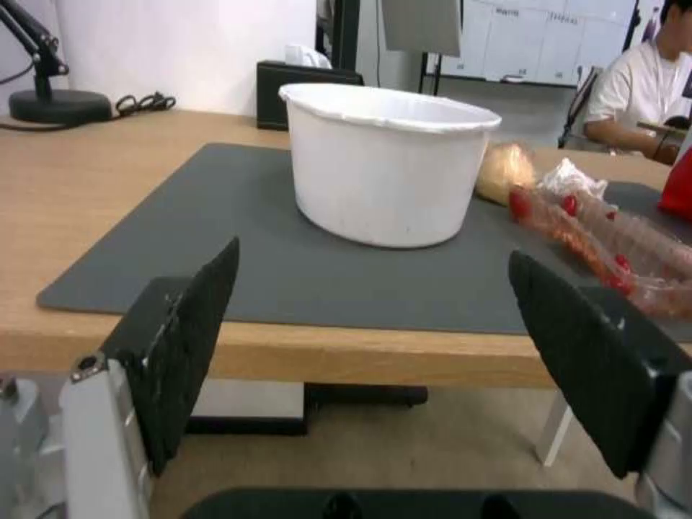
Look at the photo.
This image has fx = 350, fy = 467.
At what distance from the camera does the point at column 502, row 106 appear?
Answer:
296.5 cm
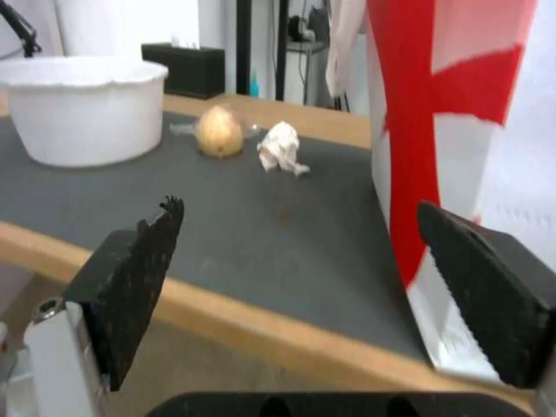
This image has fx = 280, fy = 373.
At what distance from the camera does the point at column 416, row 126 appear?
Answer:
20.5 cm
